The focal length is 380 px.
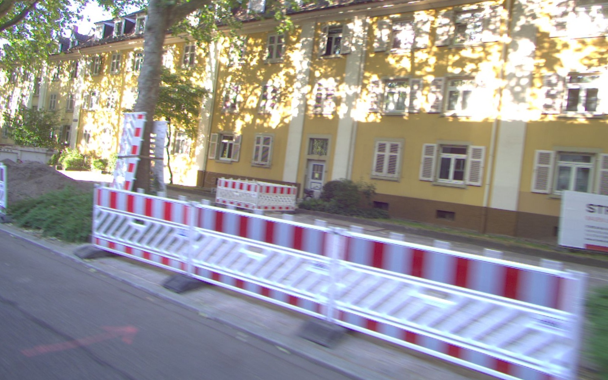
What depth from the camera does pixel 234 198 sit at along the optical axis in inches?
586

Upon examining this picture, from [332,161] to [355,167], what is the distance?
130 cm

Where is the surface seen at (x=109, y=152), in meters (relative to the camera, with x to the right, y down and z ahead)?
(-15.50, -2.88, 31.42)

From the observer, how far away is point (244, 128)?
23.1 meters

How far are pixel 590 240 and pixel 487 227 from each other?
378 centimetres

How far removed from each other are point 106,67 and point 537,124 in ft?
105

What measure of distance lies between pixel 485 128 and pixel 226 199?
10950 millimetres

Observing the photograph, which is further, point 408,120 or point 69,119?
point 69,119

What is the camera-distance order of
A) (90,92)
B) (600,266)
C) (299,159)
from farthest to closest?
(90,92) > (299,159) > (600,266)

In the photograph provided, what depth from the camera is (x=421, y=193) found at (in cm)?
1662

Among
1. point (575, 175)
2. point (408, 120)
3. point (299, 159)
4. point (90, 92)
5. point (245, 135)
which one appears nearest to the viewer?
point (575, 175)

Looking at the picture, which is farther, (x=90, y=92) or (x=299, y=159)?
(x=90, y=92)

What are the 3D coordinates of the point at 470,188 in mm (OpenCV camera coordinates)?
(6985, -37, 15400)

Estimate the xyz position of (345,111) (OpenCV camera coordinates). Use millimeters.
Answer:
(2128, -3788, 18929)

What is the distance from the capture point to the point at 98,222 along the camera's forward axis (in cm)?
616

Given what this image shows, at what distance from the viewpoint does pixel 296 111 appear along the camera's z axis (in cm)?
2065

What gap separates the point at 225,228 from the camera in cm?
476

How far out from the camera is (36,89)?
40.8 metres

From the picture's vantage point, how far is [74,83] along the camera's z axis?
36356mm

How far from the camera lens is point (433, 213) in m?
16.2

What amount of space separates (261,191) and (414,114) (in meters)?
7.91

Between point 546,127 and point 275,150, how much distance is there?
13362 mm

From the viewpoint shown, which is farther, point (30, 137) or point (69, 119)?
point (69, 119)
